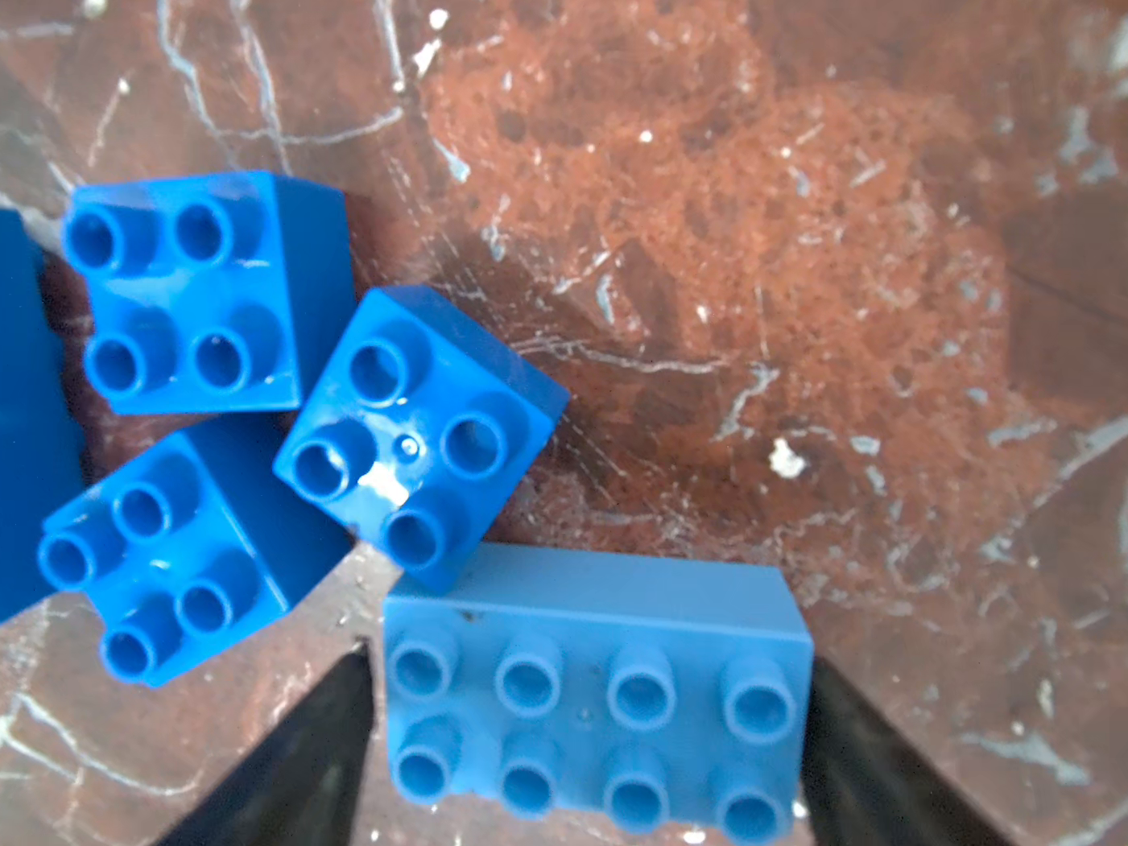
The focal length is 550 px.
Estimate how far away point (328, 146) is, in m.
0.092
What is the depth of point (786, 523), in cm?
9.4
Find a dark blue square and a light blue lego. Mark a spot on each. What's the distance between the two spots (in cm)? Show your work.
Dark blue square: at (419, 427), depth ≈ 7.8 cm
Light blue lego: at (591, 710), depth ≈ 8.0 cm
Offset across the image ≈ 4.6 cm
Depth offset = 8.0 − 7.8 = 0.2 cm
Straight-line distance = √(offset across the image² + depth offset²) = √(4.6² + 0.2²) = 4.6 cm
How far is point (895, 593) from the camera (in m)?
0.093
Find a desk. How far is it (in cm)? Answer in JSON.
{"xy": [824, 217], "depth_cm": 8.5}
